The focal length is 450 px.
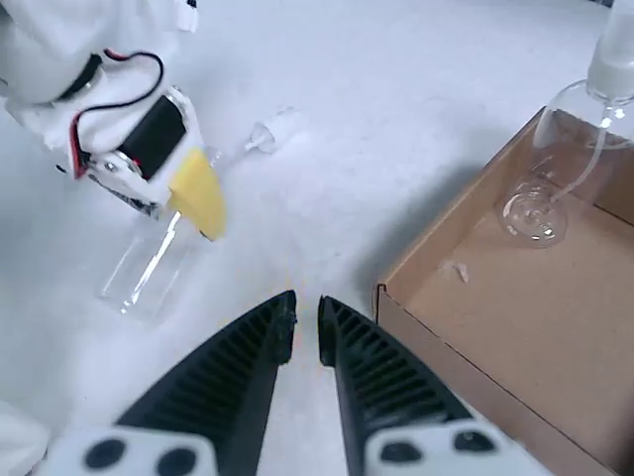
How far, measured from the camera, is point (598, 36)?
382 mm

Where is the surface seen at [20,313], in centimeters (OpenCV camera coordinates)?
(-18.5, 4.6, 27.1)

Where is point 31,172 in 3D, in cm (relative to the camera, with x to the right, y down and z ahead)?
(-22.2, -5.0, 33.7)

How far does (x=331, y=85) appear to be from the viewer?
36.8 cm

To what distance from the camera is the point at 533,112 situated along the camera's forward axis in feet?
1.103

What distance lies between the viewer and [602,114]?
0.197 meters

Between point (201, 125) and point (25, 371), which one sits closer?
point (25, 371)

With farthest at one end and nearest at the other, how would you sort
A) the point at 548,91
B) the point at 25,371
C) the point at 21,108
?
1. the point at 548,91
2. the point at 25,371
3. the point at 21,108

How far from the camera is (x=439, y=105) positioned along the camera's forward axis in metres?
0.347

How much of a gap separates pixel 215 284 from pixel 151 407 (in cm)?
19.2

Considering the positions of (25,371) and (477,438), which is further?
(25,371)

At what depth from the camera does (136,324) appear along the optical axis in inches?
10.33

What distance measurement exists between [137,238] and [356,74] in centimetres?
21.7

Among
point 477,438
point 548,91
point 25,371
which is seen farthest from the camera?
point 548,91

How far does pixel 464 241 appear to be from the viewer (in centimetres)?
27.6

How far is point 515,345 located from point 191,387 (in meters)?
0.197

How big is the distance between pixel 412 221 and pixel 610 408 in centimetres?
14.4

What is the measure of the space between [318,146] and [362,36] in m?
0.139

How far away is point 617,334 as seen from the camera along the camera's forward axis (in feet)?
0.781

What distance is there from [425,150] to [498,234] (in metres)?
0.084

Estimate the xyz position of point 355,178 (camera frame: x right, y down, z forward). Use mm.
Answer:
(20, -42, 312)

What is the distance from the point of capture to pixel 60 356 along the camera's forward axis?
25.5cm

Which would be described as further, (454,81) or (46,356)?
(454,81)
